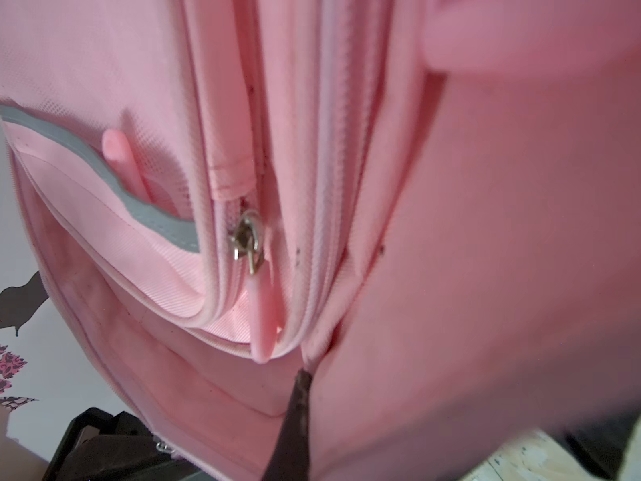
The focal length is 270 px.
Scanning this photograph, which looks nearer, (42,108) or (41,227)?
(42,108)

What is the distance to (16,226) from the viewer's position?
0.441 m

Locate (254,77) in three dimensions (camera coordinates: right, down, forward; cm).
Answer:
(-1.5, -3.5, 6.0)

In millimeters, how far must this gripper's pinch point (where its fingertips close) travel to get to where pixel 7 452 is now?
159

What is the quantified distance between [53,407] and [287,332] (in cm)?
68.5

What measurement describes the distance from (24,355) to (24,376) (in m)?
0.036

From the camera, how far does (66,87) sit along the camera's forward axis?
103 millimetres

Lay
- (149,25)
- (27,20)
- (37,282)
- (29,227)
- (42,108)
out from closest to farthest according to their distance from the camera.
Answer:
1. (149,25)
2. (27,20)
3. (42,108)
4. (29,227)
5. (37,282)

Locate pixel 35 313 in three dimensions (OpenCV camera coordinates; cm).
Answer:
(-50.7, 12.0, 46.9)

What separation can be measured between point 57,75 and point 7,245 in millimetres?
539

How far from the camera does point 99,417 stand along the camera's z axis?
172mm

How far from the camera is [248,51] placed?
5.8 cm

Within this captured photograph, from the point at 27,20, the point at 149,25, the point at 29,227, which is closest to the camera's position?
the point at 149,25

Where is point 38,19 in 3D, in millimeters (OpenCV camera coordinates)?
(-104, -76, 94)

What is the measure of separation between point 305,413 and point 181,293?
6.8 cm

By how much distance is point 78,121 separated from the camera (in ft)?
0.355

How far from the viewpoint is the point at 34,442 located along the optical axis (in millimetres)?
492

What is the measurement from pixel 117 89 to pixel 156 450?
15.9cm

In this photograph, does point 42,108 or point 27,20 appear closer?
point 27,20

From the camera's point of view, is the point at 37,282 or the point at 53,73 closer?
the point at 53,73

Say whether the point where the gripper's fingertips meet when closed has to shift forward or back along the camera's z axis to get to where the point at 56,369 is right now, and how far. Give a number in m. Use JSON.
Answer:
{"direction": "forward", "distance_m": 0.403}

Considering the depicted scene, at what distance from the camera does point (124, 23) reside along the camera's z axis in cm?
6.7

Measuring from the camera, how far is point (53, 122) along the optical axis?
0.394 ft

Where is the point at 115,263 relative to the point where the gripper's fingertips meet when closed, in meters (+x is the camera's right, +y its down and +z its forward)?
(-0.107, -0.038, 0.039)

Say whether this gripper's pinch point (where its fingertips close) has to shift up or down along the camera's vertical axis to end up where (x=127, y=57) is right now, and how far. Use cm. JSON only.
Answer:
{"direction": "up", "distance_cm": 9.7}

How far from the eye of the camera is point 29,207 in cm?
16.1
